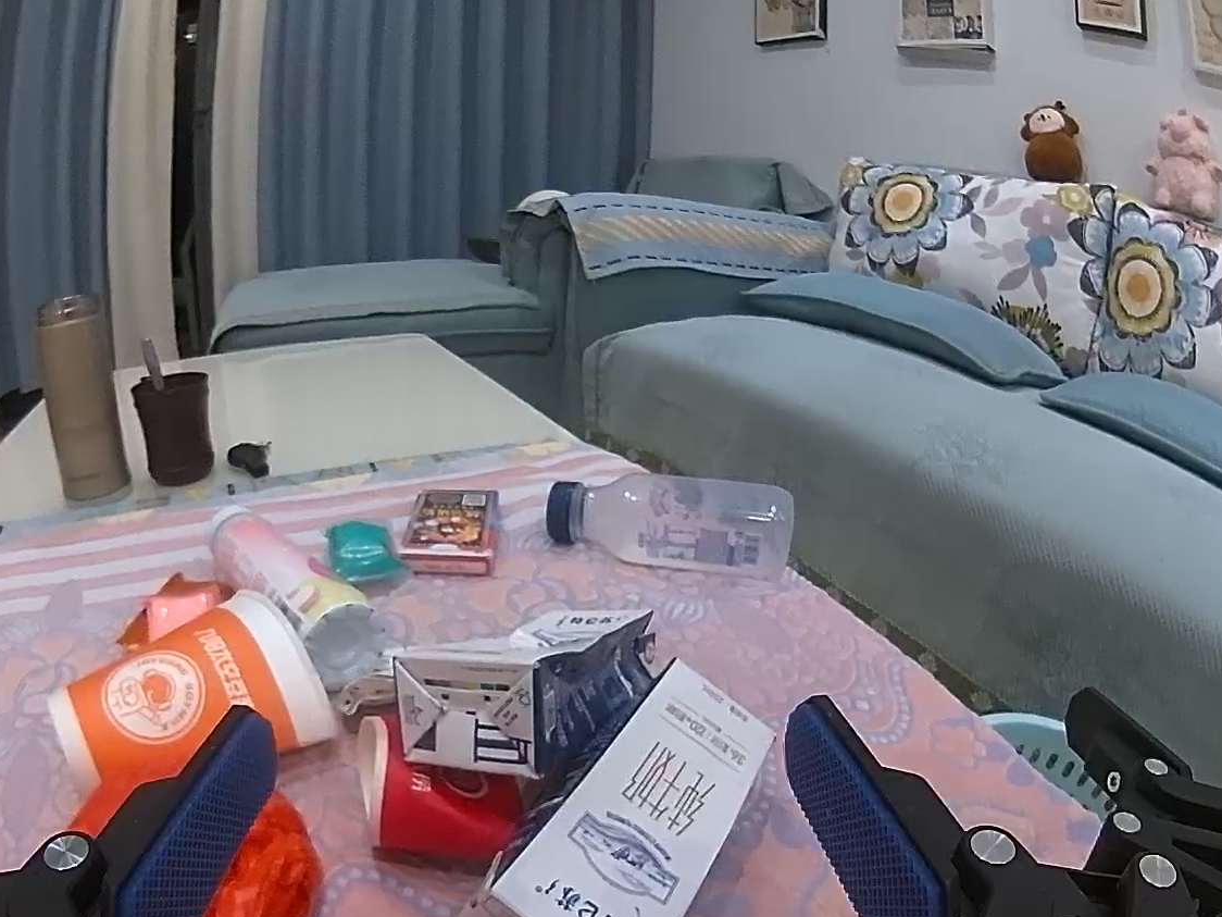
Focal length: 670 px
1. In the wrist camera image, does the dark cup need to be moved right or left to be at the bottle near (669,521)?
Right
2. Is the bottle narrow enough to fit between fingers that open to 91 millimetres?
Yes
